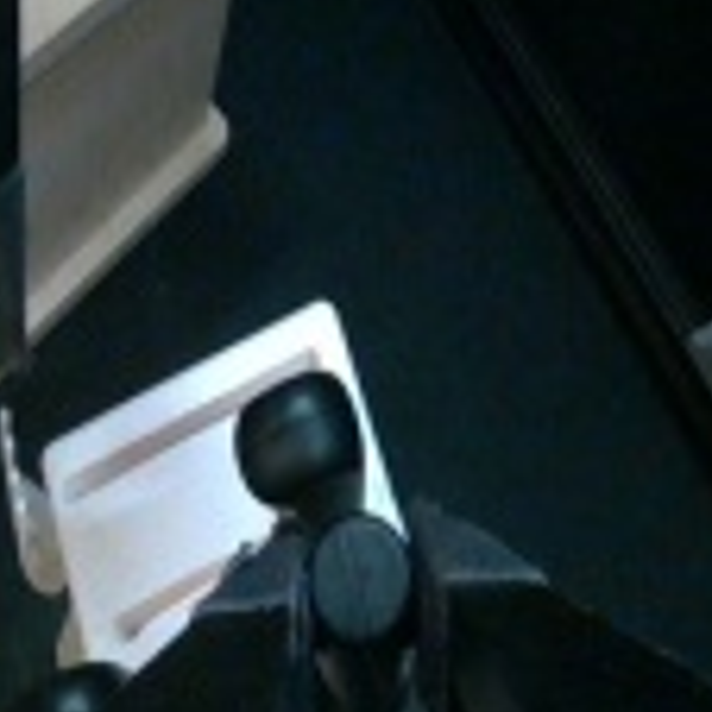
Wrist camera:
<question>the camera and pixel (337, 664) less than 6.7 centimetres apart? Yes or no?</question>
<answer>No</answer>
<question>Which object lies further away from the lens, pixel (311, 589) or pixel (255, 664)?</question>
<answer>Pixel (311, 589)</answer>
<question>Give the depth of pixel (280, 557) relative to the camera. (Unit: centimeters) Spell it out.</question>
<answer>Twelve centimetres</answer>
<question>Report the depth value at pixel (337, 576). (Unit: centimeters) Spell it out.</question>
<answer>Twelve centimetres</answer>
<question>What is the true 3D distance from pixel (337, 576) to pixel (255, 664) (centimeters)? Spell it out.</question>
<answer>Three centimetres</answer>
